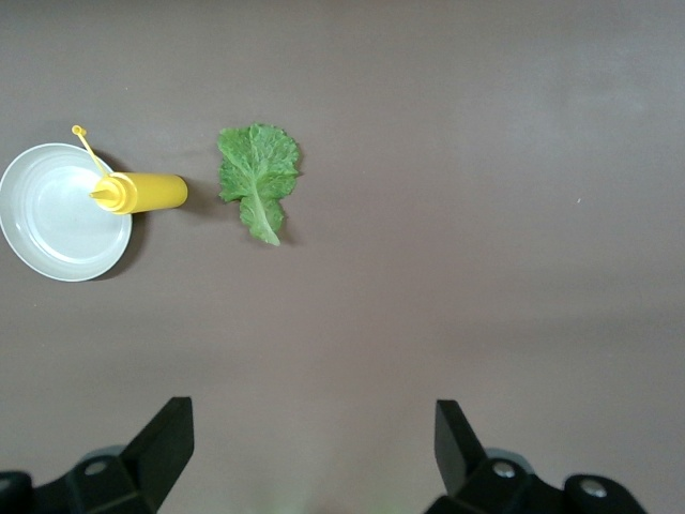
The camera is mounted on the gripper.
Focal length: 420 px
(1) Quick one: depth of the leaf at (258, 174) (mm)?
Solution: 567mm
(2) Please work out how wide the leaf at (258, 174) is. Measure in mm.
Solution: 106mm
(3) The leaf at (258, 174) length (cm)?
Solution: 15.3cm
